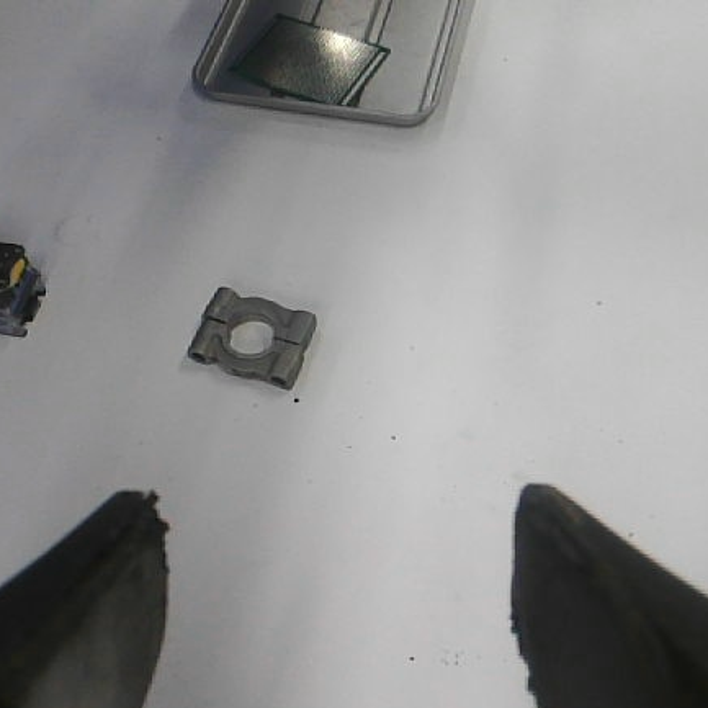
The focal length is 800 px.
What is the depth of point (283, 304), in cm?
39.8
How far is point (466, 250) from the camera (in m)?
0.409
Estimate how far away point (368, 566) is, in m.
0.329
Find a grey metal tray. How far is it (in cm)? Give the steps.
Position in the image: (375, 61)
Endpoints: (198, 62), (453, 62)
Size in the image = 453 − 198 = 255 px
True size ≈ 15.2 cm
Distance from the camera = focal length × true size / size in the image = 800 × 15.2 / 255 = 47.7 cm
